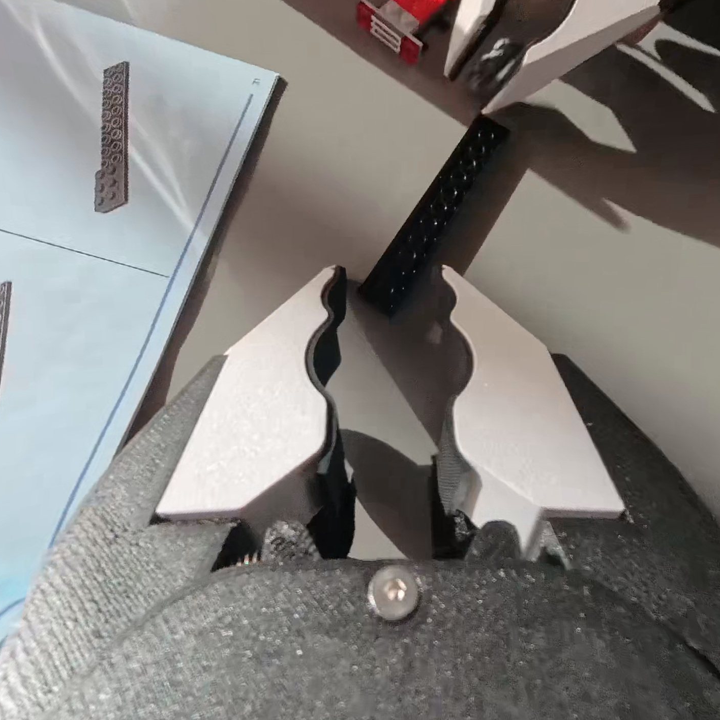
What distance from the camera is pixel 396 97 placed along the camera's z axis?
0.16 meters

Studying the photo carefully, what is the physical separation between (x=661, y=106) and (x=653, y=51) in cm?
3.1

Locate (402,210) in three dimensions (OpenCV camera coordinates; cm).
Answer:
(1.8, -6.2, 15.7)

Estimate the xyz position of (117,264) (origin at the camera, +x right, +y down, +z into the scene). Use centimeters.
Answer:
(-8.4, -3.6, 14.9)

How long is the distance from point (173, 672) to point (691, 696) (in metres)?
0.05

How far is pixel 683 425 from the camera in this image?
0.499 feet

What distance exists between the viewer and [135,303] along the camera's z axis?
0.482 ft

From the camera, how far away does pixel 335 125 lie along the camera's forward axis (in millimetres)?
160

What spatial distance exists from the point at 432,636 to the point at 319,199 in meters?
0.14

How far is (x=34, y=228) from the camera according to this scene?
0.488ft

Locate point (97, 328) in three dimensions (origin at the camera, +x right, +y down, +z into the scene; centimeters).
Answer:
(-8.7, -1.3, 14.5)

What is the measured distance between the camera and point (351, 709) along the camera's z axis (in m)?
0.05

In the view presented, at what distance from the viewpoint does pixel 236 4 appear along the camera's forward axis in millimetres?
164

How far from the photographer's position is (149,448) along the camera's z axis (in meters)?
0.08

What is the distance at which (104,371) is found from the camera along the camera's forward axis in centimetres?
14.4

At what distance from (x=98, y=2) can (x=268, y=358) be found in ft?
0.59
